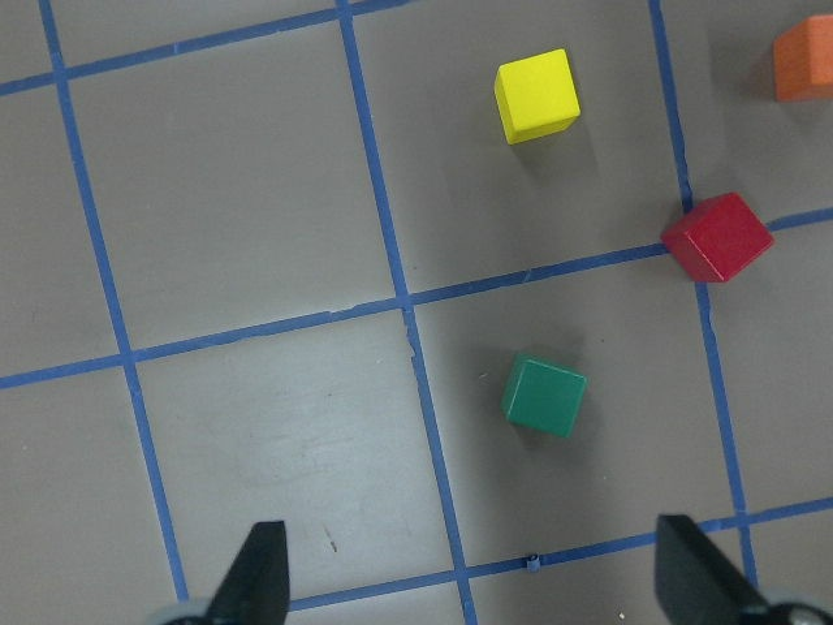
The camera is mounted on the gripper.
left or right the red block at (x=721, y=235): Right.
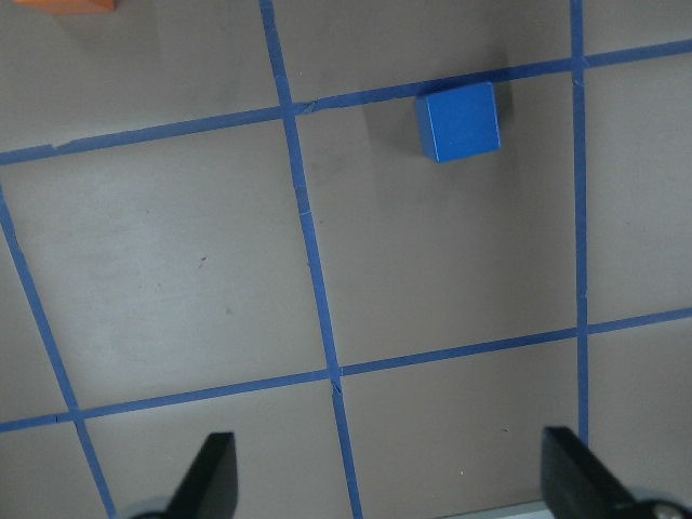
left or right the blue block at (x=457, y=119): Right.
